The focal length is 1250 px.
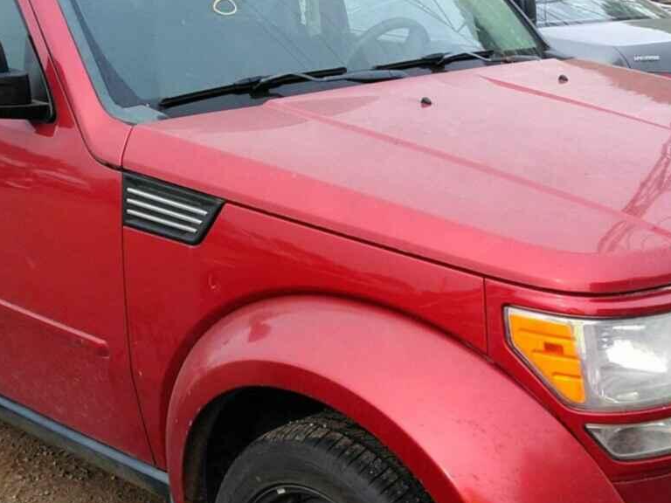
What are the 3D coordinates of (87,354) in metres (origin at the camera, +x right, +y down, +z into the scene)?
(-0.64, 0.27, 3.24)

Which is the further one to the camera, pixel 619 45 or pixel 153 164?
pixel 619 45

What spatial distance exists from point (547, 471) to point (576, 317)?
0.29 meters

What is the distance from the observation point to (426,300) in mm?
2381

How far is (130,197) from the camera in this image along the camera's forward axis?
117 inches

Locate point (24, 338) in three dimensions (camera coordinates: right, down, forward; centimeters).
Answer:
(-85, 24, 345)

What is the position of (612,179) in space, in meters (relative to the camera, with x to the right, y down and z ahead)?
(0.58, -0.15, 2.62)

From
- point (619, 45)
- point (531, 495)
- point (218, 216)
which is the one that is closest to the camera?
point (531, 495)

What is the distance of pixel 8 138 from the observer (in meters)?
3.28

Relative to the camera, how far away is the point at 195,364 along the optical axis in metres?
2.81

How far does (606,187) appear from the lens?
2.57 m

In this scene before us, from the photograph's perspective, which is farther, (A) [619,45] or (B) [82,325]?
(A) [619,45]

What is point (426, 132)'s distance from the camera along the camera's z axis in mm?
2902

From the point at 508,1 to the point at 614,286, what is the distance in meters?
2.21

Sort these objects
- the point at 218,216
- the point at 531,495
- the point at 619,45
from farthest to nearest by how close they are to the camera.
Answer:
the point at 619,45 > the point at 218,216 > the point at 531,495

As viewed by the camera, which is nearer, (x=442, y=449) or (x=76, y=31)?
(x=442, y=449)

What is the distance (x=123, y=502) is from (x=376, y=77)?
1.75m

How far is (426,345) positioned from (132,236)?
3.01 feet

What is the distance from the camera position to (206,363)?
2.76 metres

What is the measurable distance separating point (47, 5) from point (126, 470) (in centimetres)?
121

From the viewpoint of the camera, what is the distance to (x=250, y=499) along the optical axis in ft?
9.02

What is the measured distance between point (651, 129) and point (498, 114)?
0.37m

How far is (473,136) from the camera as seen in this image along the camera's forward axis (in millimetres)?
2878
